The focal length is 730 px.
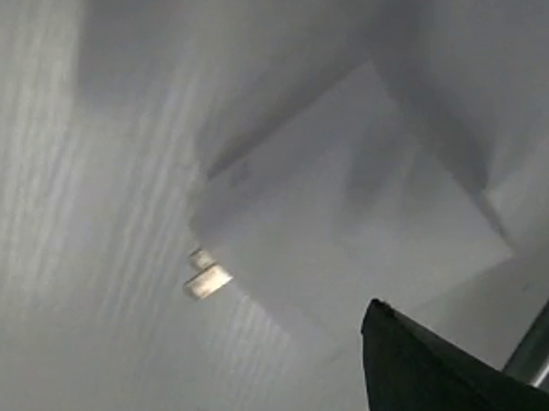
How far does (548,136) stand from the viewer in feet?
0.64

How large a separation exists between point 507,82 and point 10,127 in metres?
0.13

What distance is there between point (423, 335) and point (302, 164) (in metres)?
0.06

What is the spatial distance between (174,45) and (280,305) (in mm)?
71

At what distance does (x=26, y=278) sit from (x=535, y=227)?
14.6 cm

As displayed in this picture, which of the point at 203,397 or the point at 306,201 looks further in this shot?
the point at 203,397

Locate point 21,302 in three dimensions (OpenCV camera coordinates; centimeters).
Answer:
(-7.8, 3.0, 21.7)

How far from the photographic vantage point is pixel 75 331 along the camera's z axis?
0.22 metres

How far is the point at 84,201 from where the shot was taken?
0.20 meters

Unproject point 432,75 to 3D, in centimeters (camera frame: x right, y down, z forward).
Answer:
(3.8, -3.2, 18.6)

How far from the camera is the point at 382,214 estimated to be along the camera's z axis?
0.18 m

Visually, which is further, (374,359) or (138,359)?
(138,359)

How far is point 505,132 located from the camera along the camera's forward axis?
0.19 meters

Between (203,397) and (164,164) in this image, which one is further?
(203,397)

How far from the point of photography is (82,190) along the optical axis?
19.9 centimetres

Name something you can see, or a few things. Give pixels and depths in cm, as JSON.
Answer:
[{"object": "white adapter block", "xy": [354, 188], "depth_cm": 17.9}]

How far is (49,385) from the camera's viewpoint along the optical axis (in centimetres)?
23.5

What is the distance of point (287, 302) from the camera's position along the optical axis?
0.19m
